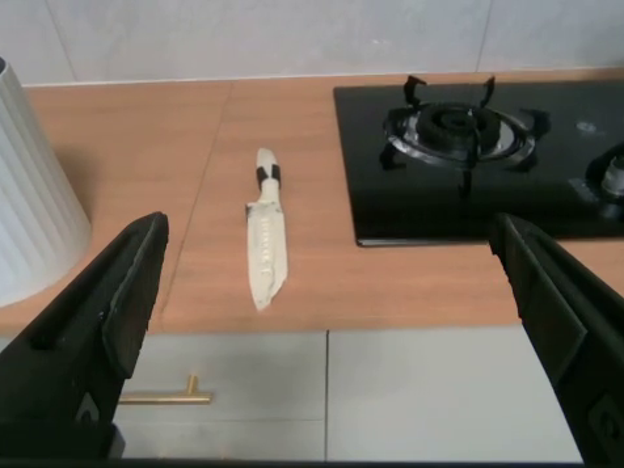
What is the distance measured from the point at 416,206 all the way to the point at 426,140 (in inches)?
6.05

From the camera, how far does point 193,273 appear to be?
446 millimetres

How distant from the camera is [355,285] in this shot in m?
0.438

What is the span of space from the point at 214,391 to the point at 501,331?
13.98 inches

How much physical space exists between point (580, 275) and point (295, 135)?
1.946 ft

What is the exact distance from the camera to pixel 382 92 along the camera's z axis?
0.764 m

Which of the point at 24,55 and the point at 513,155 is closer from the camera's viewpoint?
the point at 513,155

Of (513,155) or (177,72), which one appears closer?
(513,155)

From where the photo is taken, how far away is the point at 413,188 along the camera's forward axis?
555 mm

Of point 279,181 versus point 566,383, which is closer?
point 566,383

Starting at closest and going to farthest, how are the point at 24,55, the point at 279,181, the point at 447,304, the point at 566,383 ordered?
the point at 566,383
the point at 447,304
the point at 279,181
the point at 24,55

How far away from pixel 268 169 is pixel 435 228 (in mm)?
224

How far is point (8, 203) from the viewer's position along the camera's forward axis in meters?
0.372

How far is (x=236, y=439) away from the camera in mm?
674

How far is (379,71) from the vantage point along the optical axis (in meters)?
0.867

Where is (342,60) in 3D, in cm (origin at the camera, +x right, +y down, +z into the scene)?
(6.0, -34.5, 85.1)

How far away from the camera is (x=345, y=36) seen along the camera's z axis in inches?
32.29

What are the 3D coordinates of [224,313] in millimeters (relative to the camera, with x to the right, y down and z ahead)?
(-85, 77, 412)

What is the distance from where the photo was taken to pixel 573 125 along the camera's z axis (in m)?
0.683

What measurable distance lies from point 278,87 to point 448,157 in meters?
0.365

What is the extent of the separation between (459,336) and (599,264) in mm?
164

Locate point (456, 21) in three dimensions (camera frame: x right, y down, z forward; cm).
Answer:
(27.3, -40.3, 81.3)

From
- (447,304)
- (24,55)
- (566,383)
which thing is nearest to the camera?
(566,383)
